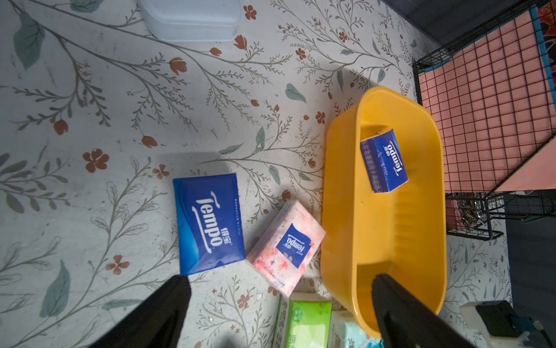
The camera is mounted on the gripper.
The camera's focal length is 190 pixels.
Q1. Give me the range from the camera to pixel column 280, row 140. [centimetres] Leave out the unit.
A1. 23

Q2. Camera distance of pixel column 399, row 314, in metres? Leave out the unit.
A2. 0.07

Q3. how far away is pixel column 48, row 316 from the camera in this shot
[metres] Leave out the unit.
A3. 0.14

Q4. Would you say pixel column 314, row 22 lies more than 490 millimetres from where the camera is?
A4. No.

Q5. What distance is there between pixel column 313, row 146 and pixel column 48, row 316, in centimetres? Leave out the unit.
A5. 27

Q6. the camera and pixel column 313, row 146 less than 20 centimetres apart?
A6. No.

